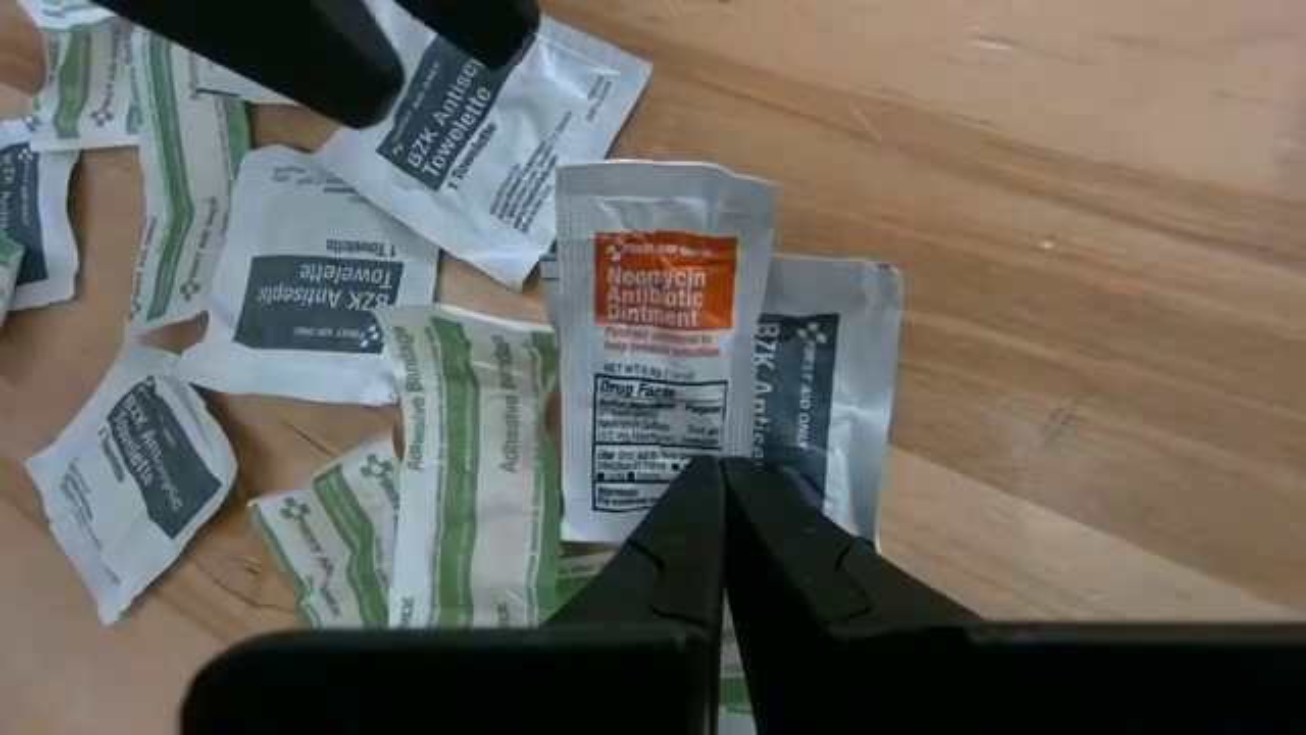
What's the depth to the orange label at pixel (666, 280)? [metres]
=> 0.100 metres
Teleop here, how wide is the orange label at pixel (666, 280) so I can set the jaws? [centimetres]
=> 1.5 centimetres
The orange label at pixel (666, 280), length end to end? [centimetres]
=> 2.1 centimetres
